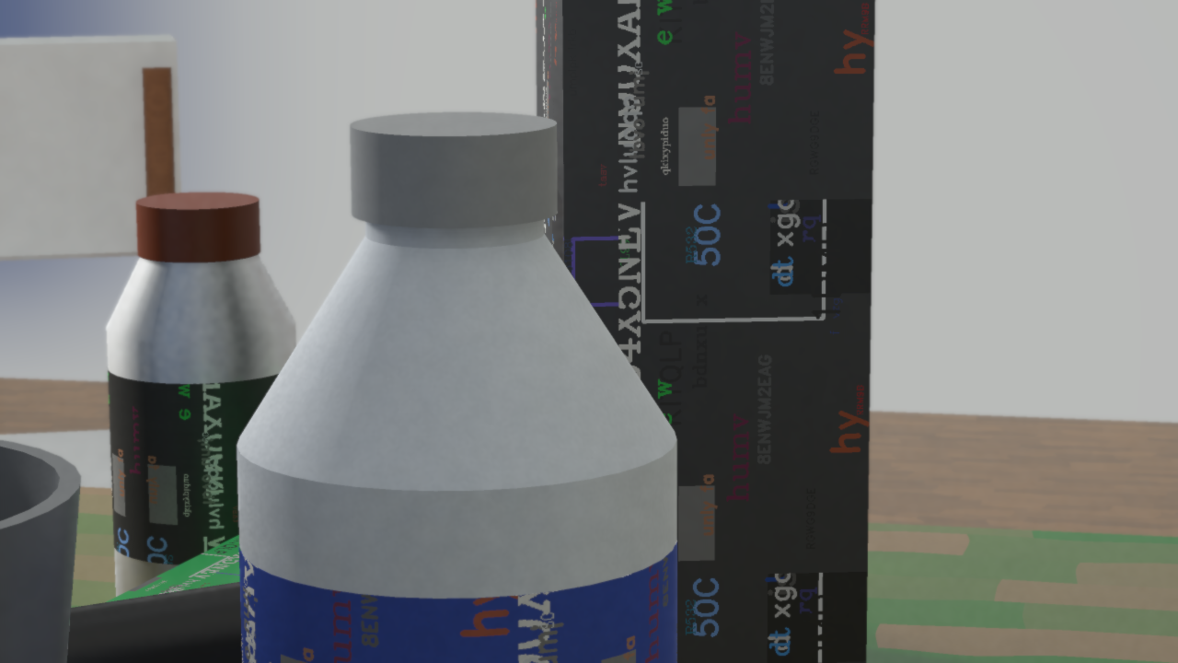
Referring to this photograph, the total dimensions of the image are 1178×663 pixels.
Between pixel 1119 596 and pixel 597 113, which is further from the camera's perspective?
pixel 1119 596

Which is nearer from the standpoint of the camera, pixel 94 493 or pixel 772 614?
pixel 772 614

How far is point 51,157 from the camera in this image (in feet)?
9.346

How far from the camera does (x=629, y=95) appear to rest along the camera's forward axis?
0.573 metres

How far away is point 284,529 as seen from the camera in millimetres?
415

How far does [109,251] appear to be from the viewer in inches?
113.23

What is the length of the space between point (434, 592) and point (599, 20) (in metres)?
0.192

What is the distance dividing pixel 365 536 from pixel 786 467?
19.6 cm

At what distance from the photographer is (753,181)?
0.578 meters

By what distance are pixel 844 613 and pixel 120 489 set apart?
207 mm

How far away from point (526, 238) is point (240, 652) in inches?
4.32

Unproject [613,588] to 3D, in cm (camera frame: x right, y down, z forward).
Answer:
(0.3, 3.6, 41.5)

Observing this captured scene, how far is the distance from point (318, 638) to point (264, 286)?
311 mm

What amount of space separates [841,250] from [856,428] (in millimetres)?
36

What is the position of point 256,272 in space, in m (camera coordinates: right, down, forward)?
(-0.081, -0.014, 0.715)

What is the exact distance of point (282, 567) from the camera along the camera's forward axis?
0.416 metres

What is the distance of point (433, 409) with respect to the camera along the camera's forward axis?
40.8 centimetres

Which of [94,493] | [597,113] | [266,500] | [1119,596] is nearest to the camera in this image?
[266,500]

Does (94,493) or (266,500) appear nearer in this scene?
(266,500)

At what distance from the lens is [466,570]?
40.5 cm

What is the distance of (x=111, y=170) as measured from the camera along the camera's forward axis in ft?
9.390

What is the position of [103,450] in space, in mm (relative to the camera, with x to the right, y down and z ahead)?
(-467, 115, 2833)

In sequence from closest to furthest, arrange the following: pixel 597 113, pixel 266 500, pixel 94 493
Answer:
pixel 266 500 → pixel 597 113 → pixel 94 493
